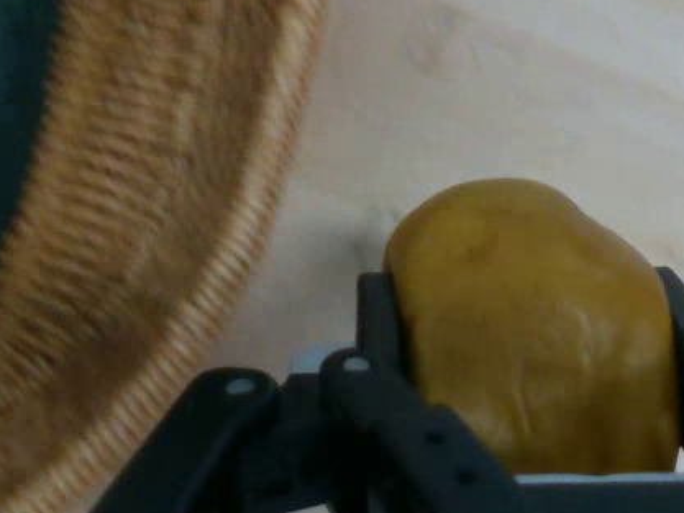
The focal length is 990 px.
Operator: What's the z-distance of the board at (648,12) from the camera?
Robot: 31.4 cm.
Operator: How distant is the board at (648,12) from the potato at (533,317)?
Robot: 18.6 cm.
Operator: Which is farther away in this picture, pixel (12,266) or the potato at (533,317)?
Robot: Pixel (12,266).
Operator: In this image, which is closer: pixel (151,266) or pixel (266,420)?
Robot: Pixel (266,420).
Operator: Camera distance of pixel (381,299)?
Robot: 18.3 cm.
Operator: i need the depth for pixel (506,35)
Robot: 31.7 cm.
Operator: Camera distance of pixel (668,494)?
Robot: 11.7 cm.
